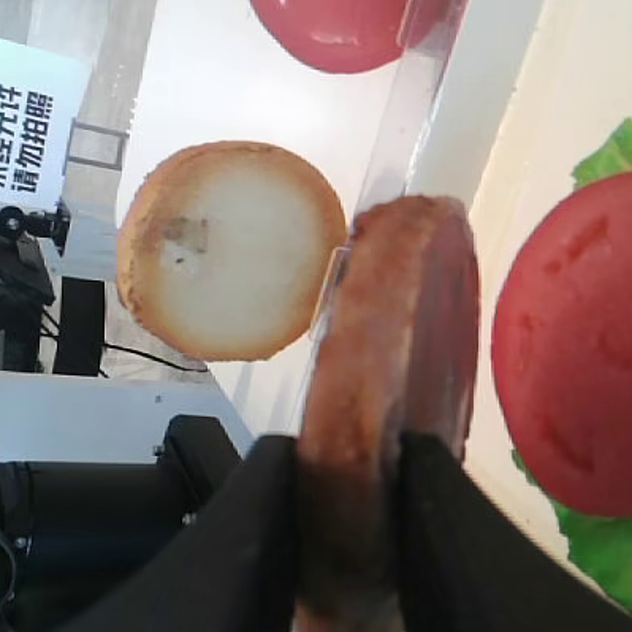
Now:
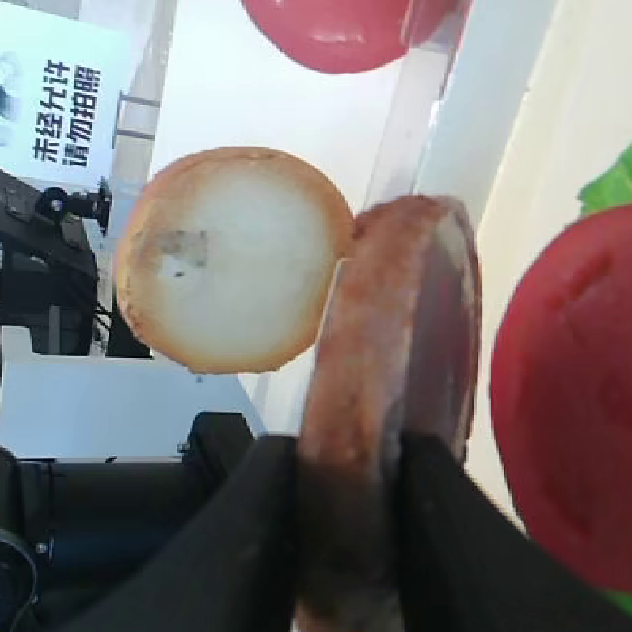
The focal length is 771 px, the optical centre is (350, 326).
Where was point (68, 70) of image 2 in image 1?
[20, 95]
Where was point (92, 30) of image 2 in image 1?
[46, 57]
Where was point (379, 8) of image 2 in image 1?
[377, 13]
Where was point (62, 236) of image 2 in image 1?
[18, 255]
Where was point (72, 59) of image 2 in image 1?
[23, 84]
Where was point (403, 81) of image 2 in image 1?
[397, 82]
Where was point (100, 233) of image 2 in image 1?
[57, 253]
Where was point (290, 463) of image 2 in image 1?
on the gripper
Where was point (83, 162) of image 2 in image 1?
[32, 188]
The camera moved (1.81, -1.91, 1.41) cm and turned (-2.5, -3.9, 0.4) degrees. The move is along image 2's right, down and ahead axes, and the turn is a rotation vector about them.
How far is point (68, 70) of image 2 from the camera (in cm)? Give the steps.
Same point in image 1: (20, 95)
Lens distortion: small
Corrected for the turn = (20, 95) rotated by (2.5, 3.9, -0.4) degrees = (75, 67)
Disparity in x = 75 - 68 = 7 px, too small to triangulate
Depth ≈ 268.7 cm
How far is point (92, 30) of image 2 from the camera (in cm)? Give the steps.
Same point in image 1: (46, 57)
Lens distortion: small
Corrected for the turn = (46, 57) rotated by (2.5, 3.9, -0.4) degrees = (99, 28)
Disparity in x = 99 - 92 = 7 px, too small to triangulate
Depth ≈ 268.5 cm
